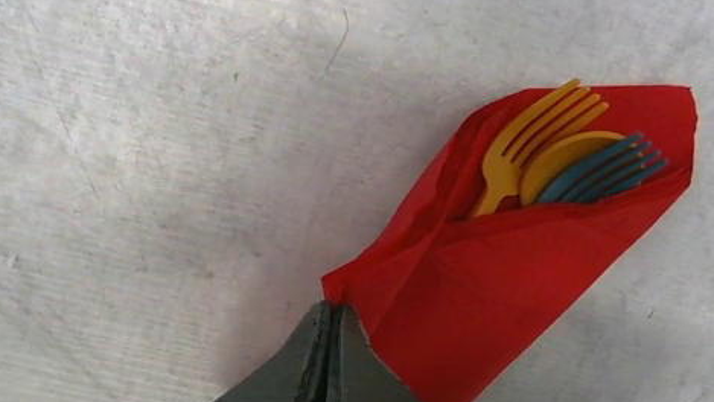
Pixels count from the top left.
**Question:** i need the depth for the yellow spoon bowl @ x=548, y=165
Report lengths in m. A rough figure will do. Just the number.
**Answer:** 0.22

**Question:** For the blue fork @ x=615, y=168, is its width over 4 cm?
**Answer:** no

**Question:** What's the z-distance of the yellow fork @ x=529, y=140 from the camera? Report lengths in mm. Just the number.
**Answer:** 216

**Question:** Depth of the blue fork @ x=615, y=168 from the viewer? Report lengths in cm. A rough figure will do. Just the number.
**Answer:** 22

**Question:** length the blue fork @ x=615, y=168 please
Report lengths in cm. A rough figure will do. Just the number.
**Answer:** 4

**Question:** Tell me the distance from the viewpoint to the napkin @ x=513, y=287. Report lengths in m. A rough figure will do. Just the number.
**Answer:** 0.23

